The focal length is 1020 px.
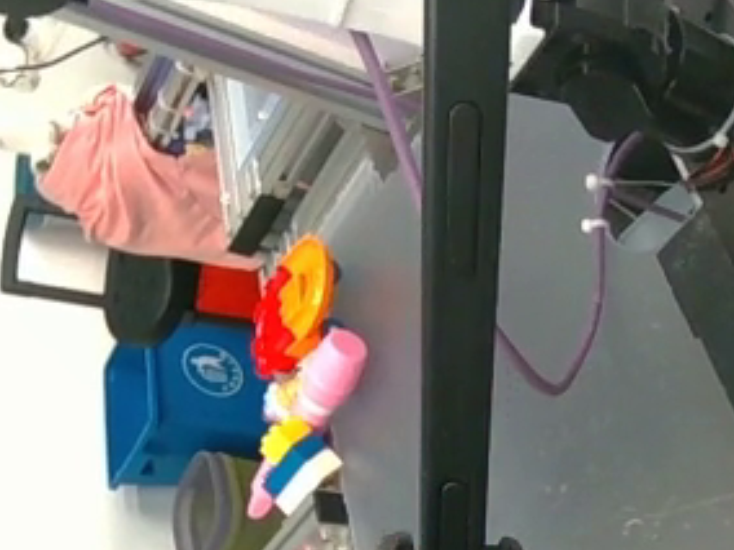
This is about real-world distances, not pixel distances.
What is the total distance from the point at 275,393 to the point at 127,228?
62.5 centimetres

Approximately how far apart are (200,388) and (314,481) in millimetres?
1590

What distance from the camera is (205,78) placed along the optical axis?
1341 millimetres

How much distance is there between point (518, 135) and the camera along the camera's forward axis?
737mm

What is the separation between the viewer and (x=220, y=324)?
8.076 feet

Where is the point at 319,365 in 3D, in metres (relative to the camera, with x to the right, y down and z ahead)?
(-0.039, 0.077, 0.854)

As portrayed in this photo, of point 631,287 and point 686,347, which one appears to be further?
point 631,287

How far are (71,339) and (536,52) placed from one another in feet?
8.13

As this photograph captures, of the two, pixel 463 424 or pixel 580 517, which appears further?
pixel 580 517

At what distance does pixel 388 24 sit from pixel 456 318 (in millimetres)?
396

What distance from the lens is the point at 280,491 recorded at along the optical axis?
2.844ft

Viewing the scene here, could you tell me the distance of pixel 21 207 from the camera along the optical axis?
200.5 cm

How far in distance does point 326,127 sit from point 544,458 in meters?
0.50

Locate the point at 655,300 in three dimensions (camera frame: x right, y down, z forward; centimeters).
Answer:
(16.5, 1.5, 57.2)

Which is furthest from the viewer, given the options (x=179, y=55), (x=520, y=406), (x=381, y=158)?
(x=381, y=158)

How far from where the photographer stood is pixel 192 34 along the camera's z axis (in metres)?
0.79

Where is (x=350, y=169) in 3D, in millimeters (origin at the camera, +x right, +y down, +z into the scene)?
(-14, -96, 973)

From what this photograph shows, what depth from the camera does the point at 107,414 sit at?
263.3cm

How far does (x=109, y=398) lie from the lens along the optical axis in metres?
2.64

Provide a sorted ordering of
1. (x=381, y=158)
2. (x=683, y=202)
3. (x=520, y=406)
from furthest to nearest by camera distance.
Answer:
(x=381, y=158)
(x=520, y=406)
(x=683, y=202)

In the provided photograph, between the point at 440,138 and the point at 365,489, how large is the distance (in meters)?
0.75

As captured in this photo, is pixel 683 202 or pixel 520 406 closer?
pixel 683 202

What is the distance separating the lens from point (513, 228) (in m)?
0.72
